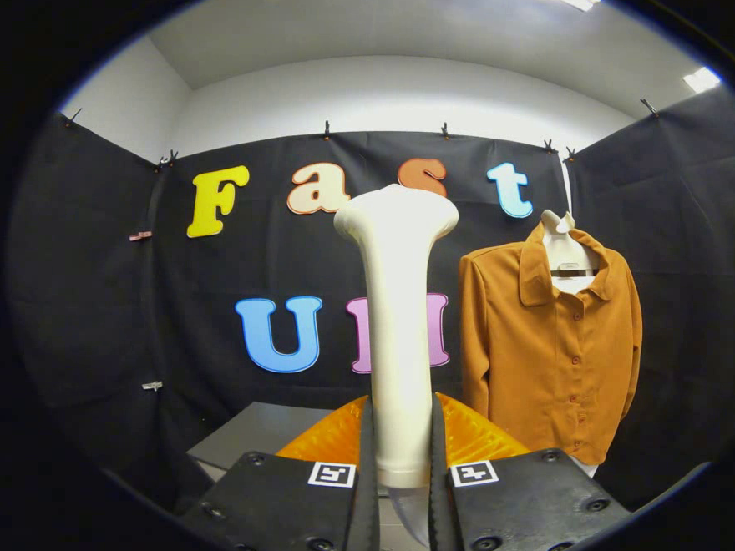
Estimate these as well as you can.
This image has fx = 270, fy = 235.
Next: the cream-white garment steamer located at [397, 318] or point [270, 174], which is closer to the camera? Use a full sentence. Between the cream-white garment steamer located at [397, 318] and point [270, 174], the one that comes first in depth is the cream-white garment steamer located at [397, 318].
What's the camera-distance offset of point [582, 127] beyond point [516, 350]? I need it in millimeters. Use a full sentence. The camera's distance to point [582, 127] is greater than its distance to point [516, 350] by 672 millimeters.
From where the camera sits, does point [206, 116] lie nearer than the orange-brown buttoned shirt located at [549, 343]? No.
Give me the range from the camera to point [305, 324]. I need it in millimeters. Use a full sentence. The camera is separated from point [305, 324] by 916 millimeters.
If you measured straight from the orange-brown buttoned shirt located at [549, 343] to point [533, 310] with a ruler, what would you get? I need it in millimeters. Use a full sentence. The direct distance between the orange-brown buttoned shirt located at [549, 343] and point [533, 310] works out to 76 millimeters.
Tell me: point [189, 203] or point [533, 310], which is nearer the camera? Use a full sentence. Between point [189, 203] and point [533, 310], the one that comes first in depth is point [533, 310].
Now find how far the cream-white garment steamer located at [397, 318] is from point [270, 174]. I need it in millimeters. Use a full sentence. A string stretched from point [270, 174] to the cream-white garment steamer located at [397, 318] would measure 1030 millimeters.
